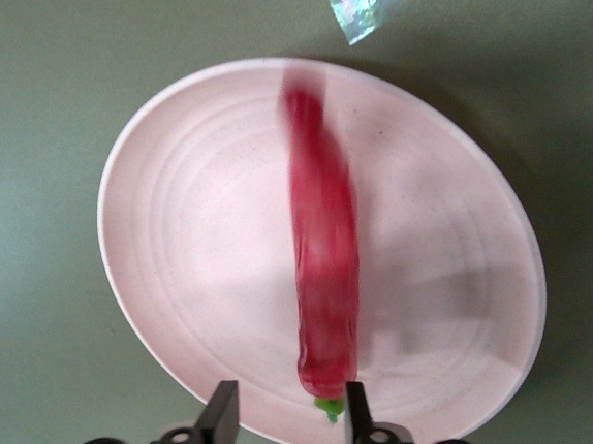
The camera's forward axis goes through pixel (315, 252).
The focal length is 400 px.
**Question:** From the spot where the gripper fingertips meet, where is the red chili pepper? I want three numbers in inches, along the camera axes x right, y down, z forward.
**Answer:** (0.5, -3.5, -0.7)

